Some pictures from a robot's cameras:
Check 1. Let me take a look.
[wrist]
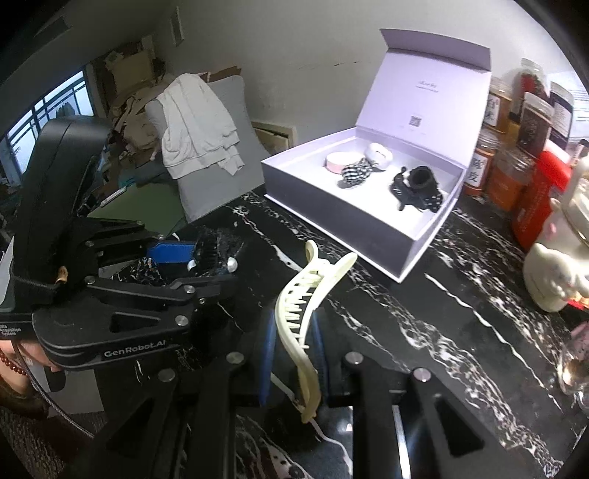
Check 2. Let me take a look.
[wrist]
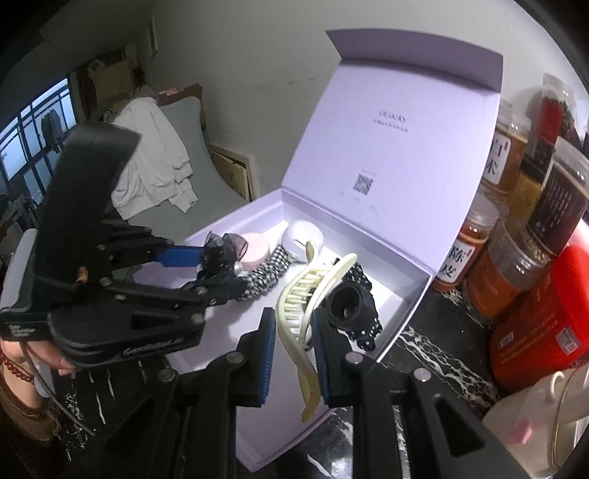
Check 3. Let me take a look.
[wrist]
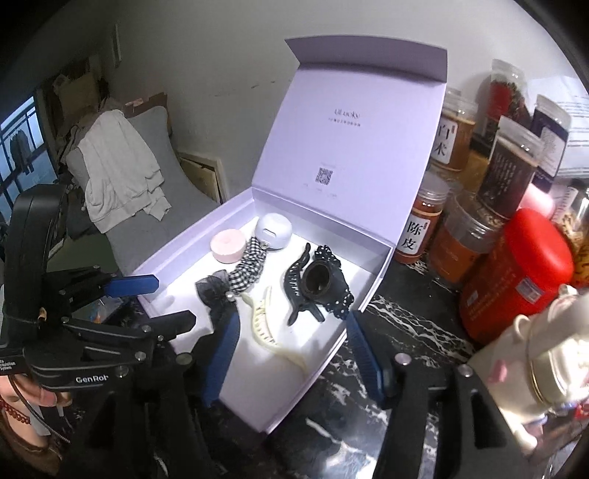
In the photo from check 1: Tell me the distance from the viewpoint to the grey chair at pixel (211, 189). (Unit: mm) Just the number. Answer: 809
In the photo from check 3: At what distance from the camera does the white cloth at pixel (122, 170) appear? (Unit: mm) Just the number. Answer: 600
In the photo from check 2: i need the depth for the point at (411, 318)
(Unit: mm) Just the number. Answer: 219
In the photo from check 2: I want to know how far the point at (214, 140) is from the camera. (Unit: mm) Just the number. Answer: 937
